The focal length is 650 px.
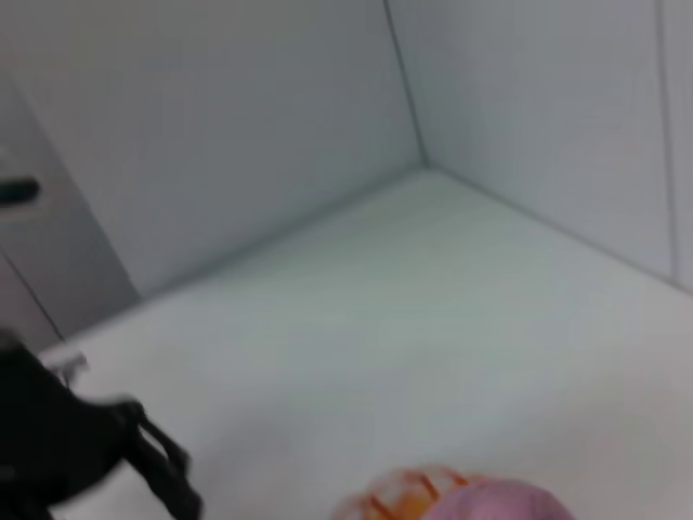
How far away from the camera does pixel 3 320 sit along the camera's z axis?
1.076 metres

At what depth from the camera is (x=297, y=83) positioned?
2.748 feet

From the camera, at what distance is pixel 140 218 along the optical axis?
815mm

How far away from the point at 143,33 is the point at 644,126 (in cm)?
53.5

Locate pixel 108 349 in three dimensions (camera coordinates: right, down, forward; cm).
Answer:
(-28.7, 10.3, 77.4)

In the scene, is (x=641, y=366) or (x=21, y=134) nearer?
(x=641, y=366)

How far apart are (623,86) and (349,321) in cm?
32.5

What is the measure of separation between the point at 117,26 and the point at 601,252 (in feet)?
1.855

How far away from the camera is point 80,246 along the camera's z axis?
107.5 centimetres

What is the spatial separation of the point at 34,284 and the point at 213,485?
695 mm

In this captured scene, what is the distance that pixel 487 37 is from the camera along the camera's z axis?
665 millimetres

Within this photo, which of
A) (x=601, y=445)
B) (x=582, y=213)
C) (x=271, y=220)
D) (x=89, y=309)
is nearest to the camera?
(x=601, y=445)

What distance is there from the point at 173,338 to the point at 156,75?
304 mm

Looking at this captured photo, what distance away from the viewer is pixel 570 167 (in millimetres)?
638

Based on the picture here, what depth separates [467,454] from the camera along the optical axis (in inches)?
18.37

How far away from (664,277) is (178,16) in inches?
22.77

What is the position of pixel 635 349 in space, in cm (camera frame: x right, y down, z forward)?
(21.6, 6.7, 50.7)

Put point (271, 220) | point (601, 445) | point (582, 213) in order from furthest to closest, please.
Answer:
1. point (271, 220)
2. point (582, 213)
3. point (601, 445)

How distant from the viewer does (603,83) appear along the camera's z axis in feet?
1.782

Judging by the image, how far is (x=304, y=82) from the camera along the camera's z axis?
0.841m

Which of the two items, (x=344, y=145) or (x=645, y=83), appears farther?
(x=344, y=145)

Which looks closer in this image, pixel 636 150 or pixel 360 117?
pixel 636 150

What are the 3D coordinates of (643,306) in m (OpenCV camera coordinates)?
(0.240, 0.037, 0.548)
